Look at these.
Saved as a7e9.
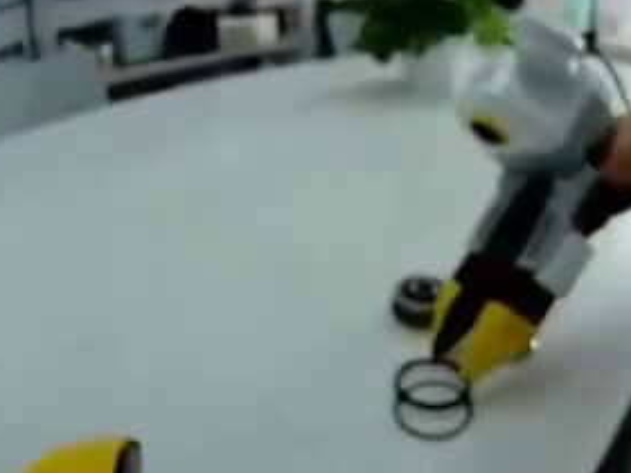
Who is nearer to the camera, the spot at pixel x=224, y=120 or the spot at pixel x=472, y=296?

The spot at pixel x=472, y=296

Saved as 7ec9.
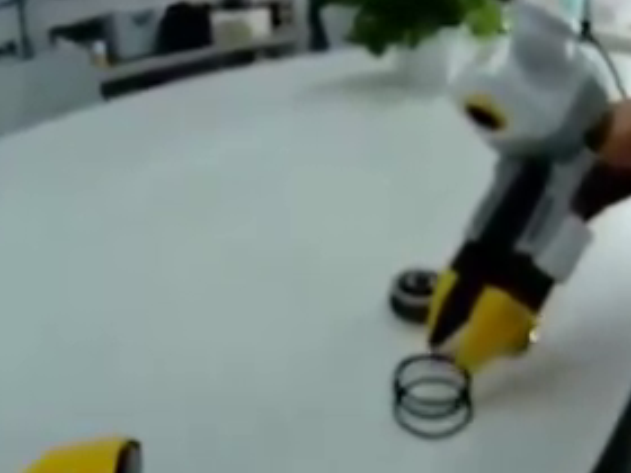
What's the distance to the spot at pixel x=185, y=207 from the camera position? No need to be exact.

51 centimeters

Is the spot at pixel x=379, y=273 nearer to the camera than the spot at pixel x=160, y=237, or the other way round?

The spot at pixel x=379, y=273

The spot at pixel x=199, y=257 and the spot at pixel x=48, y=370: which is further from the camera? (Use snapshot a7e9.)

The spot at pixel x=199, y=257

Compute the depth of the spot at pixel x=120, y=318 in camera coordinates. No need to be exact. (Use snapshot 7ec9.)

34 centimeters

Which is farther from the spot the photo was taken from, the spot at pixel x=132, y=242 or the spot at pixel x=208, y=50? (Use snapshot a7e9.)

The spot at pixel x=208, y=50

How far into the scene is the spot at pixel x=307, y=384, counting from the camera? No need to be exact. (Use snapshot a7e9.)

28 centimeters

